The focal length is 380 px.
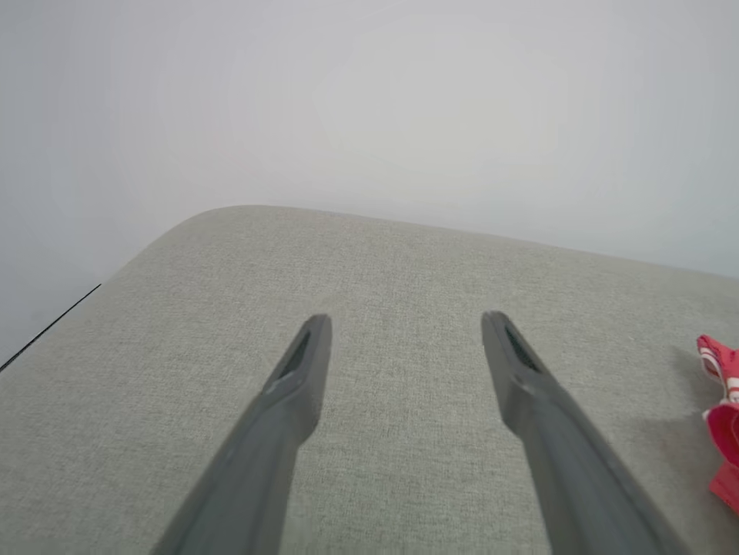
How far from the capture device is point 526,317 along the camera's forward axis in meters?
0.307

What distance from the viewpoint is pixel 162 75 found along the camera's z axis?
526 millimetres

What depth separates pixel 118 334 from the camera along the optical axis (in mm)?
295

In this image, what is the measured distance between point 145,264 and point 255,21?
1.100 ft

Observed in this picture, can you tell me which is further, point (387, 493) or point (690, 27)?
point (690, 27)

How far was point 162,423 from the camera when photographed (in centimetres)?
23.2

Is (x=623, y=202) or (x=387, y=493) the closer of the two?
(x=387, y=493)

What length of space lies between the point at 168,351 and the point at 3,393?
0.325ft

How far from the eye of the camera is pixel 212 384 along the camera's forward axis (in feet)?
0.831

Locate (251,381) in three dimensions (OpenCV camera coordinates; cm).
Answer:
(-7.5, 6.6, 25.5)

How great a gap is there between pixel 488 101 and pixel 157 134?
479mm

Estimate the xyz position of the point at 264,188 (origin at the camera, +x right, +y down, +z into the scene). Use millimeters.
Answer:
(-164, -141, 612)

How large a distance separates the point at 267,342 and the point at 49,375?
0.141m

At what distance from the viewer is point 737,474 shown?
0.582ft

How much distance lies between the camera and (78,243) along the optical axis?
70.3cm

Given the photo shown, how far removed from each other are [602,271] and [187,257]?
1.363 feet

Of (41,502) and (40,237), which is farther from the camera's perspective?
(40,237)

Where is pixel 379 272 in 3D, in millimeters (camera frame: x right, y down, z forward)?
(9, -5, 356)

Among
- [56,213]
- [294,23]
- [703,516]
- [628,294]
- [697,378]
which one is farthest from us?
[56,213]

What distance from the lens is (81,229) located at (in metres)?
0.687

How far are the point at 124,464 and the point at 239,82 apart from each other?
0.483 metres

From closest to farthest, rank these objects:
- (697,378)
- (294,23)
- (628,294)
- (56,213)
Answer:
(697,378)
(628,294)
(294,23)
(56,213)

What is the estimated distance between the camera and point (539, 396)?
2.67 inches
